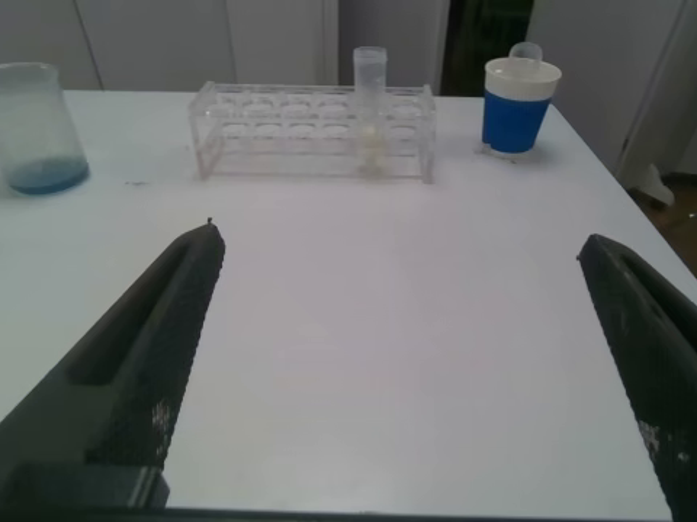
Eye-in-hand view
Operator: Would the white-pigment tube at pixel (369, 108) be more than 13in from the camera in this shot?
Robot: Yep
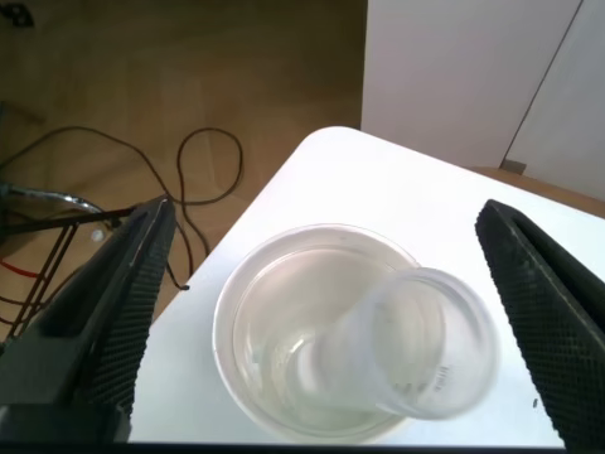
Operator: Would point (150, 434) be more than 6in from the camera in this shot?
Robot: Yep
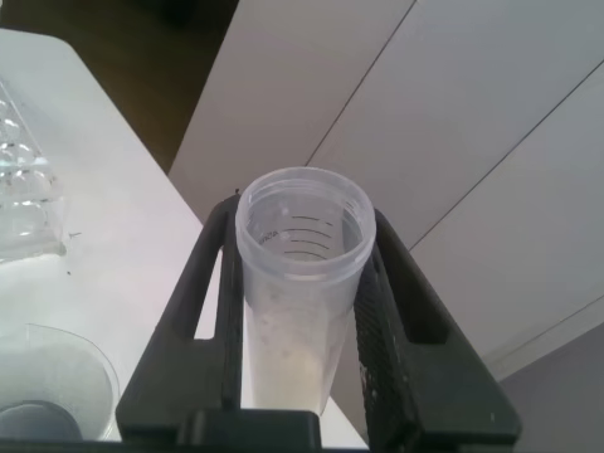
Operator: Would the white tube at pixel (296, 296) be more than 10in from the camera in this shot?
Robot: Nope
